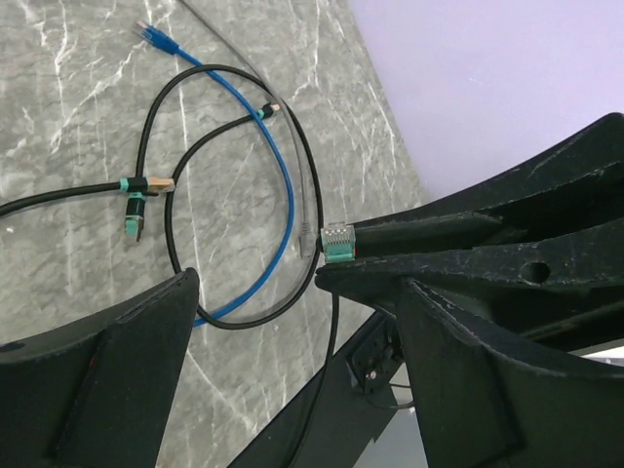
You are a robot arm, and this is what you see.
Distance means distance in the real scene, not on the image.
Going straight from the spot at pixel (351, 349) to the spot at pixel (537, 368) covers four hundred twenty-seven millimetres.
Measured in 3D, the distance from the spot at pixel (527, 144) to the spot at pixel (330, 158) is three hundred eighteen millimetres.
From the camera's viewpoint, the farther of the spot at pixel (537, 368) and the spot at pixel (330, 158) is the spot at pixel (330, 158).
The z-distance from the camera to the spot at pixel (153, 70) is three hundred sixty-five millimetres.
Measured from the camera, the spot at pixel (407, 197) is six hundred fifty-five millimetres away.
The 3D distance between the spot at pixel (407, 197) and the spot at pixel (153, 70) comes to four hundred thirty-nine millimetres.
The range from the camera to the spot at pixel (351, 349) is four hundred seventy-two millimetres.
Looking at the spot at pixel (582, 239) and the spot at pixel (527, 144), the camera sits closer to the spot at pixel (582, 239).
